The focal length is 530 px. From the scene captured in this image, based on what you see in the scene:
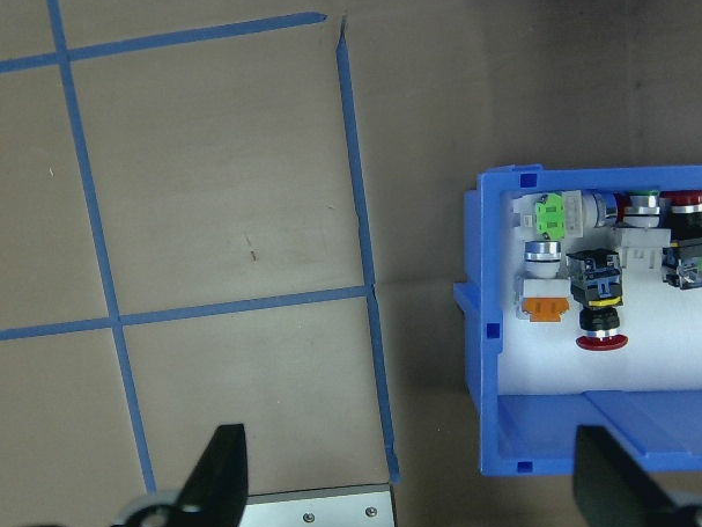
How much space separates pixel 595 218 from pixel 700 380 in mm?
180

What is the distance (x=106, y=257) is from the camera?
0.49 meters

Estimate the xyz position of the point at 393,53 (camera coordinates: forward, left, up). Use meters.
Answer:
(0.449, -0.036, 0.176)

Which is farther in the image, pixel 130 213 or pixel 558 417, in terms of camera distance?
pixel 130 213

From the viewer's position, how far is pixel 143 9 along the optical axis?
454 mm

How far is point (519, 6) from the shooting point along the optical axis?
1.434ft

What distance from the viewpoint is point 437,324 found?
1.588 feet

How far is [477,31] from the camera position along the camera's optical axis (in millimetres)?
442

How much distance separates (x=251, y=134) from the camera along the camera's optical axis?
1.529 ft

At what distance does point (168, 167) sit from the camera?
1.557 ft

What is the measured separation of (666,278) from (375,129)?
267 millimetres

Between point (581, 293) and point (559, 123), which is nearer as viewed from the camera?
point (581, 293)

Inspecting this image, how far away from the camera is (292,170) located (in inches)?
18.47

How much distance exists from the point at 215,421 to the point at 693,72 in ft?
1.70

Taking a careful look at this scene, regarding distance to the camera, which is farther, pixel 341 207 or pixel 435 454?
pixel 435 454

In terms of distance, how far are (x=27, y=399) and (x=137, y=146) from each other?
0.27 m

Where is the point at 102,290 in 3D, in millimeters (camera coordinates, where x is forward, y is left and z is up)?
(496, 229, -25)

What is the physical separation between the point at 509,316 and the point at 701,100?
23.9cm

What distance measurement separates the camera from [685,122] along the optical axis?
444 millimetres

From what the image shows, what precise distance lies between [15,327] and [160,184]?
0.649 ft

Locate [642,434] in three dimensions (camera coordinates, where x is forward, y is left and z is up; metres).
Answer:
(0.379, -0.208, -0.122)

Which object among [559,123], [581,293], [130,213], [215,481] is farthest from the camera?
[130,213]

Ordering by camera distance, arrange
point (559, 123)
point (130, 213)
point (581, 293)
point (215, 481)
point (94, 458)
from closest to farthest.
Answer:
point (215, 481) → point (581, 293) → point (559, 123) → point (130, 213) → point (94, 458)
